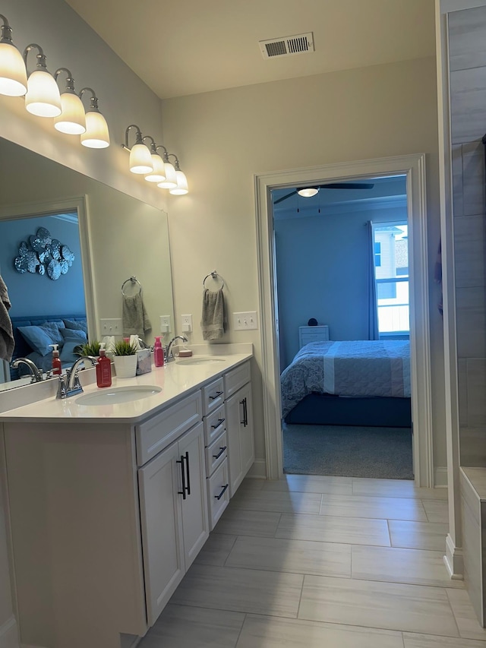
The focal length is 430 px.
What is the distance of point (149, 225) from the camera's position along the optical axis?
2.85 metres

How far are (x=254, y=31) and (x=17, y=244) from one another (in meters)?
1.70

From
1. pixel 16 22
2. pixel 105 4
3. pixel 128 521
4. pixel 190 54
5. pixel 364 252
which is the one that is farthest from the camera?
pixel 364 252

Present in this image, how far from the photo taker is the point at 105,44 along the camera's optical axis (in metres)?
2.37

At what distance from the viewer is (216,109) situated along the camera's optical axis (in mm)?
2975

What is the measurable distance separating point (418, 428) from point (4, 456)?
233cm

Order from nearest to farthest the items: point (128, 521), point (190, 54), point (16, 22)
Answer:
point (128, 521) < point (16, 22) < point (190, 54)

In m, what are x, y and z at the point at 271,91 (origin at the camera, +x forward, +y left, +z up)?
(2.88, -0.19, 1.54)

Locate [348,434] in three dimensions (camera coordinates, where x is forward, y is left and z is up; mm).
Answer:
(3904, -946, -991)

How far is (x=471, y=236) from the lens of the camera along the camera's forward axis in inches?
71.6

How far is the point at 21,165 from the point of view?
172cm

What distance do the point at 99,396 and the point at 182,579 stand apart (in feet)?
2.88

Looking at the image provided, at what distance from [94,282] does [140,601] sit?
1399 millimetres

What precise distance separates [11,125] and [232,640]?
2090mm

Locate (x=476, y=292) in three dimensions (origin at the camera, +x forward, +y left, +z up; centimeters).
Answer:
(182, -98, 13)

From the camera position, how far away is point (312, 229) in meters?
6.52

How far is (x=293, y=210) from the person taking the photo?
6.32m

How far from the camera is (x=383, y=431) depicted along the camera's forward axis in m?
3.96

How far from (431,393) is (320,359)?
5.14ft

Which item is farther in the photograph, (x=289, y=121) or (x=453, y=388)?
(x=289, y=121)

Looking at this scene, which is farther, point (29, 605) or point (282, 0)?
point (282, 0)

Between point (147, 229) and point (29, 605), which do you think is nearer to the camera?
point (29, 605)

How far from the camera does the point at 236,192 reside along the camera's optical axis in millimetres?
2973
